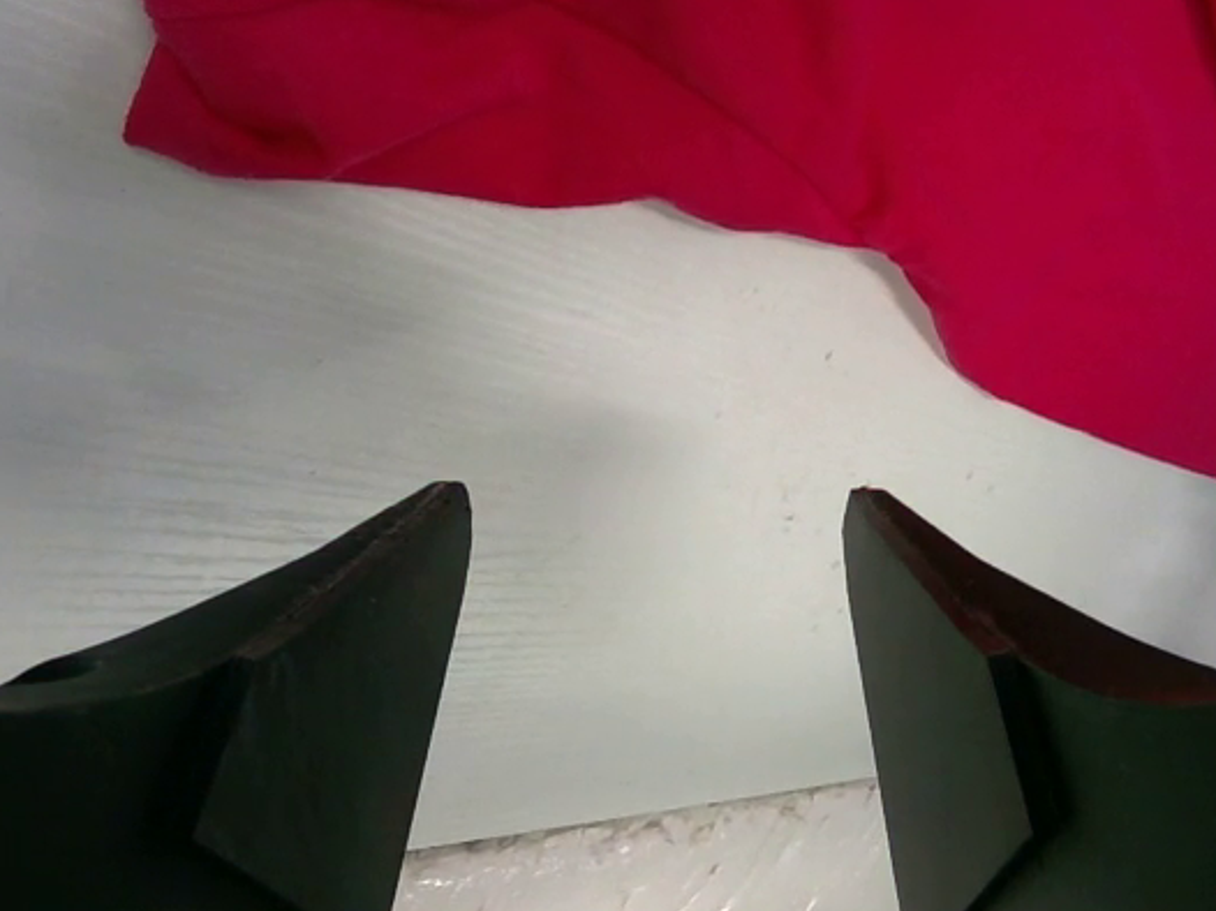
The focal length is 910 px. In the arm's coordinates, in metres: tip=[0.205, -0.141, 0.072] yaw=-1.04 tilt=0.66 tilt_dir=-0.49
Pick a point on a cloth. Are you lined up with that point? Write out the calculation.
Cloth: pixel (1099, 75)
Going straight down, the gripper lands at: (508, 357)
Error right in the picture: about 0.166 m
Error up in the picture: about 0.043 m
Picture right, in the arm's axes = (cos(yaw), sin(yaw)) = (cos(-1.04), sin(-1.04)) = (0.506, -0.862)
Picture up, in the arm's axes = (-sin(yaw), cos(yaw)) = (0.862, 0.506)
Move = error right * picture right + error up * picture up = 0.166 * (0.506, -0.862) + 0.043 * (0.862, 0.506) = (0.121, -0.121) m
Target = tip + move = (0.205, -0.141) + (0.121, -0.121) = (0.326, -0.262) m
Distance to move = sqrt(0.121^2 + (-0.121)^2) = 0.171 m
Lined up (within 0.02 m)? 0.171 >= 0.02, so no
